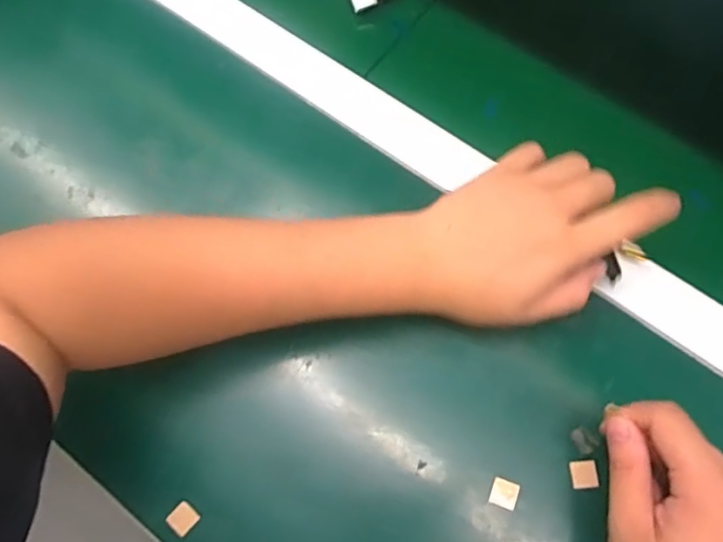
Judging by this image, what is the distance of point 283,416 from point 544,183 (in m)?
0.217

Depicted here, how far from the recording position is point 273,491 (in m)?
0.364

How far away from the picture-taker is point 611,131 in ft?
1.648

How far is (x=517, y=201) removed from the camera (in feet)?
1.119

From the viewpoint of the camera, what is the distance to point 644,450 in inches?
11.73

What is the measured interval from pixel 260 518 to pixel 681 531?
23.5 cm

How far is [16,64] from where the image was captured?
51.0 centimetres

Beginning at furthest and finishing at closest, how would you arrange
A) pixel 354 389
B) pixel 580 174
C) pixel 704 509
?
pixel 354 389, pixel 580 174, pixel 704 509

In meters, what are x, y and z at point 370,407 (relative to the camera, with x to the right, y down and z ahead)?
(0.007, 0.091, 0.385)

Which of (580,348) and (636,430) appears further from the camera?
(580,348)

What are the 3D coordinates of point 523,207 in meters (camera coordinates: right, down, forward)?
(0.095, -0.036, 0.339)

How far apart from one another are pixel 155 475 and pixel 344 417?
125mm

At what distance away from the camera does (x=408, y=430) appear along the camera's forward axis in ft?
1.251

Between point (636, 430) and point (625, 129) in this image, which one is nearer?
point (636, 430)

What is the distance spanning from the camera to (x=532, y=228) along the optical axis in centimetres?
33.5

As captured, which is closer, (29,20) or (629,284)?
(629,284)

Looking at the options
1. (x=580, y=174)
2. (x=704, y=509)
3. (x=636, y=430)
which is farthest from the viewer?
(x=580, y=174)

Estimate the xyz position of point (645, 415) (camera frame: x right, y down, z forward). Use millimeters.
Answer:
(150, 76, 301)

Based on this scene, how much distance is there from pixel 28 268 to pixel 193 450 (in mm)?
152

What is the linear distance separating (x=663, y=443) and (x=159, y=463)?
295 mm

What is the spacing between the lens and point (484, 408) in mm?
378

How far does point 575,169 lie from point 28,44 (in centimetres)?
45.9

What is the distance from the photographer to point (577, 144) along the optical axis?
0.521m
